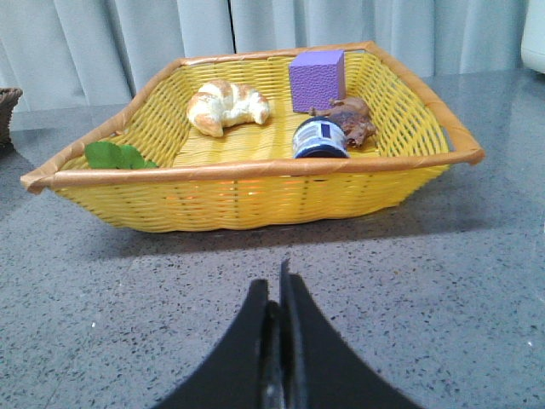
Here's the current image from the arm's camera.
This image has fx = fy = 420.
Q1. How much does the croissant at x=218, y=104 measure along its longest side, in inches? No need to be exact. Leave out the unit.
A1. 4

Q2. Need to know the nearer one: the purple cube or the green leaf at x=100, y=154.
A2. green leaf

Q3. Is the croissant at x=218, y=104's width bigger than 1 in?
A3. yes

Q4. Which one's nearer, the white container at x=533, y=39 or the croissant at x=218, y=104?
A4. croissant

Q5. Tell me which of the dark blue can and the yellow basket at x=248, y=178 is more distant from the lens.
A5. dark blue can

